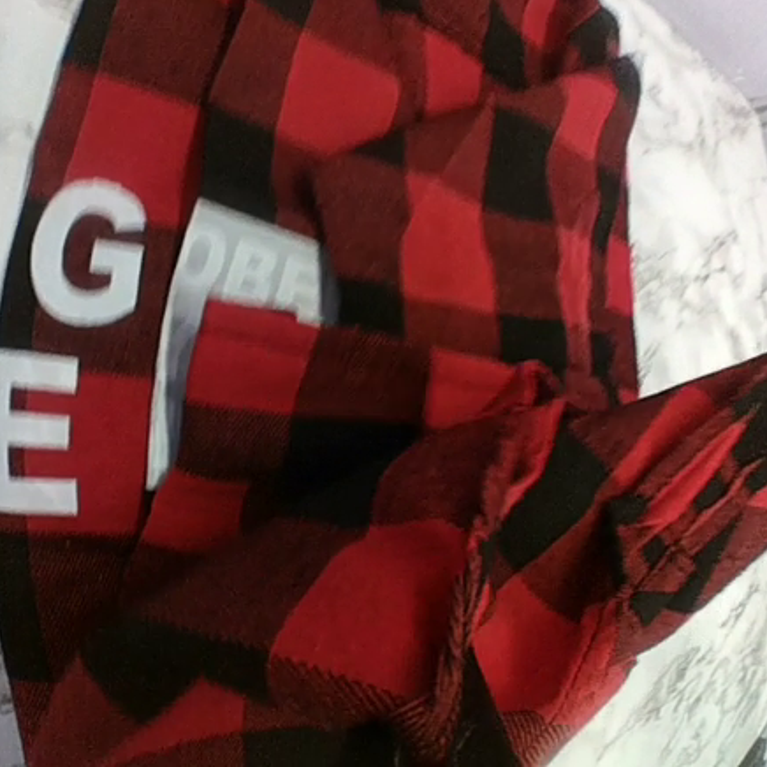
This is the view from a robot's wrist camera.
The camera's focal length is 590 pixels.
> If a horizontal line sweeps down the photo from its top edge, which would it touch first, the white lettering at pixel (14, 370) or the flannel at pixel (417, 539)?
the white lettering
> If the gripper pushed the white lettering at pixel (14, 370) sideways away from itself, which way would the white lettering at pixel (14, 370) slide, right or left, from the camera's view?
left
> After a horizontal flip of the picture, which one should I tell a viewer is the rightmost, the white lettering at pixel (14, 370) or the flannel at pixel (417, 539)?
the white lettering
